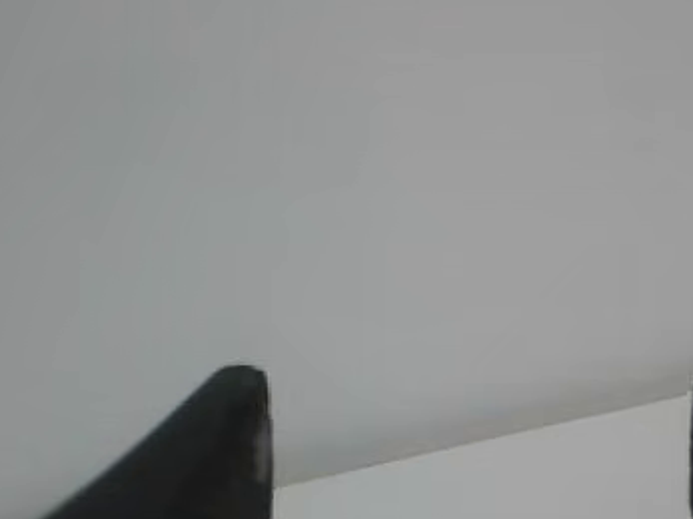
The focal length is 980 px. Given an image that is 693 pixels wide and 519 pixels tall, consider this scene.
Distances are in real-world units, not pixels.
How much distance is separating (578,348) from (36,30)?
293 millimetres

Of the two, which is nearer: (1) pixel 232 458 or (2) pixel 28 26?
(1) pixel 232 458

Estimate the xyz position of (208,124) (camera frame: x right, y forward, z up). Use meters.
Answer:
(-0.057, 0.413, 0.056)

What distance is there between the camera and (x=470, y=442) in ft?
1.700

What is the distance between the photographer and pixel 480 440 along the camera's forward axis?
20.41 inches

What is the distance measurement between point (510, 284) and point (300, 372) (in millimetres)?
109

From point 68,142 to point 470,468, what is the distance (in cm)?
23.4

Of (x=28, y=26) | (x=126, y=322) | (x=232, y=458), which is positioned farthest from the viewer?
(x=126, y=322)

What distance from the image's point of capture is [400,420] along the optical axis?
50.3cm

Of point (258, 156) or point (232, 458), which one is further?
point (258, 156)

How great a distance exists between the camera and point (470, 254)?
46.2cm

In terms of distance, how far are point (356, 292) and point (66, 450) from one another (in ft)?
0.493

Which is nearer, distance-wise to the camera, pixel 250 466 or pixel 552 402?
pixel 250 466

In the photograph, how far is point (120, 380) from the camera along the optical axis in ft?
1.534

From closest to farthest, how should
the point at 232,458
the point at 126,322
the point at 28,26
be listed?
1. the point at 232,458
2. the point at 28,26
3. the point at 126,322

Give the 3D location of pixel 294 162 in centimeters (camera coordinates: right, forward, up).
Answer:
(-2.2, 42.6, 4.2)

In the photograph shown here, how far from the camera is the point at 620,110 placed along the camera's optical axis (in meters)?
0.435

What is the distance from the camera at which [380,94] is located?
41.6 cm

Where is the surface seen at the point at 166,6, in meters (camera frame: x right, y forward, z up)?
(-0.069, 0.387, 0.098)

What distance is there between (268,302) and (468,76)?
0.451 feet

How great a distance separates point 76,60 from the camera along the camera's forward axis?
393 mm

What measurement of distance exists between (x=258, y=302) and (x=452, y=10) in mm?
159

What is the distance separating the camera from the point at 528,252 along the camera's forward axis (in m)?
0.466
